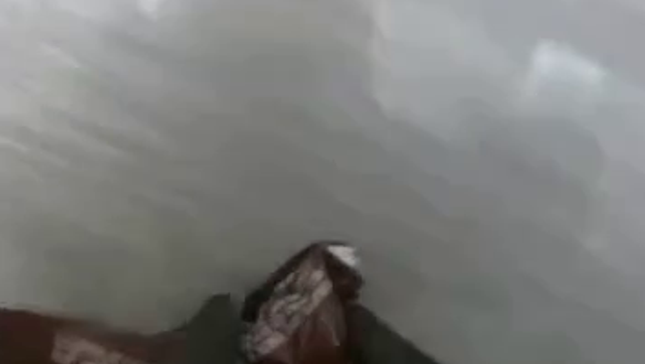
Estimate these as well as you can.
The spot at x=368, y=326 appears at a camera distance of 0.094m.
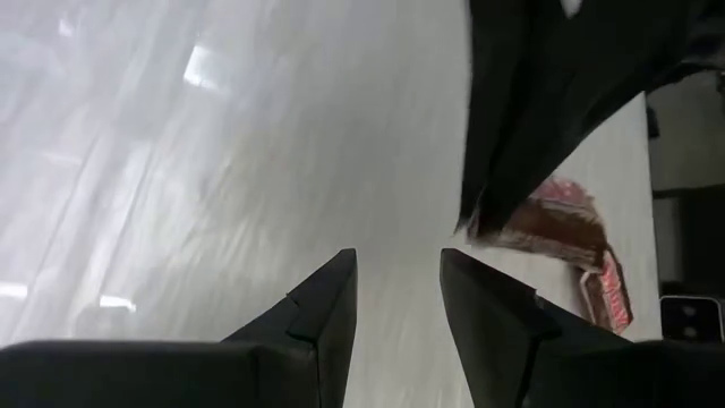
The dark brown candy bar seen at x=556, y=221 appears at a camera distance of 0.127m.
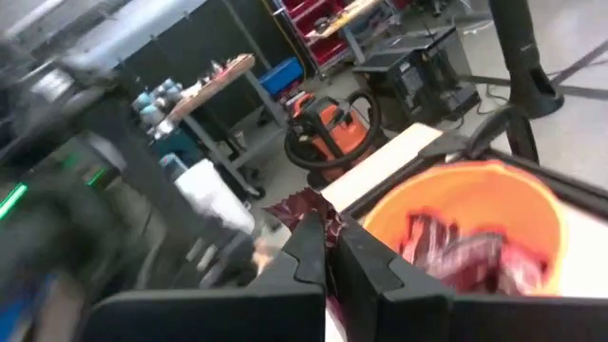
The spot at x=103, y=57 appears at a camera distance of 3.687m.
